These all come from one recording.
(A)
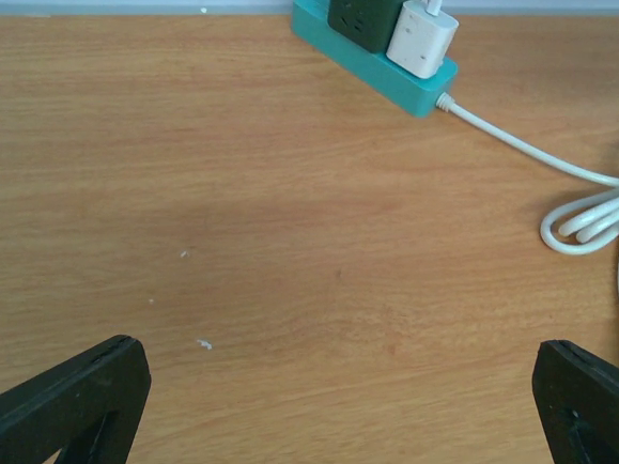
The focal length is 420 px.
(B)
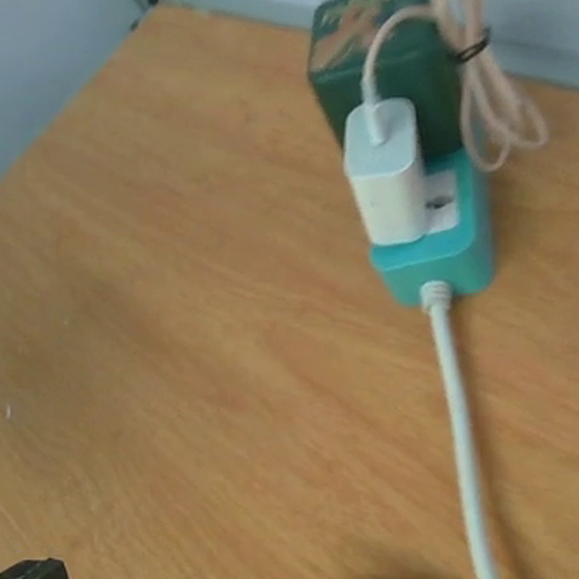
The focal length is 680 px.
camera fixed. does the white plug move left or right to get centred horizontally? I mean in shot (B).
left
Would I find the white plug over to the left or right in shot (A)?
right
